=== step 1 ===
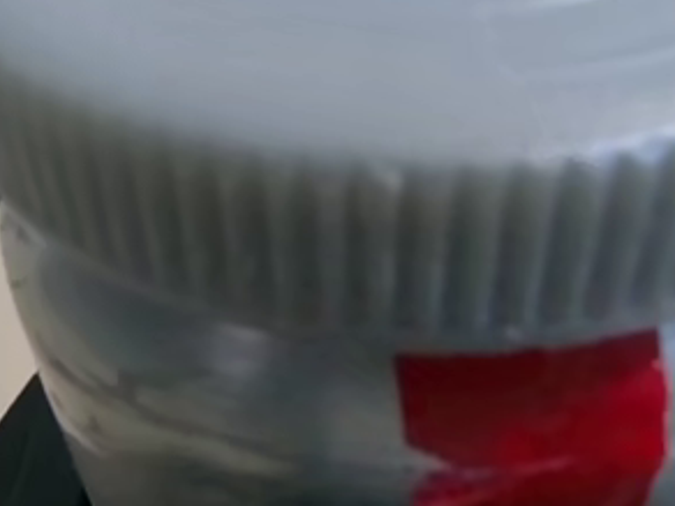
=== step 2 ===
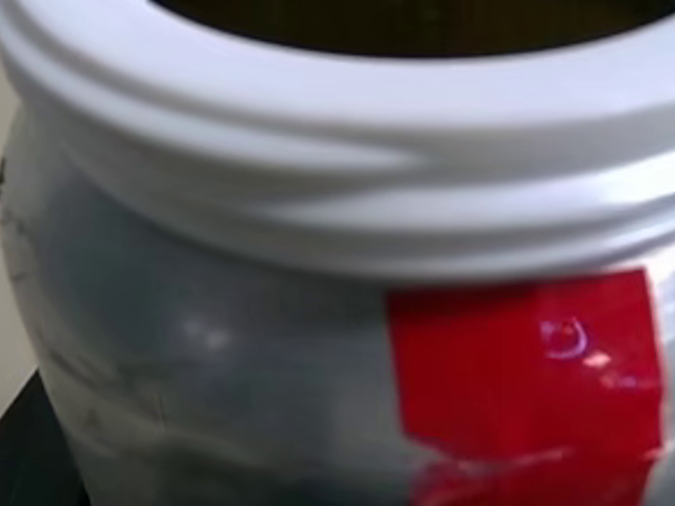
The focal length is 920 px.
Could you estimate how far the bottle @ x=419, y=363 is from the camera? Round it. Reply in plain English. Its depth is about 2in.
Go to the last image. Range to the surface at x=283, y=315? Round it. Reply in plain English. 2in.
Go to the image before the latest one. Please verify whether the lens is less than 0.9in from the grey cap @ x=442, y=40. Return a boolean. false
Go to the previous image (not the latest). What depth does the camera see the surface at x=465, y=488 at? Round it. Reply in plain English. Close to 2in.
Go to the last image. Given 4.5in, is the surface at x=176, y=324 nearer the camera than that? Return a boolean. true
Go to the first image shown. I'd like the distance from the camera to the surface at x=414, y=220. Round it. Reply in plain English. Depth: 2in.
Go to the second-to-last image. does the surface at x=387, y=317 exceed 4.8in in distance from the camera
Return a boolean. false
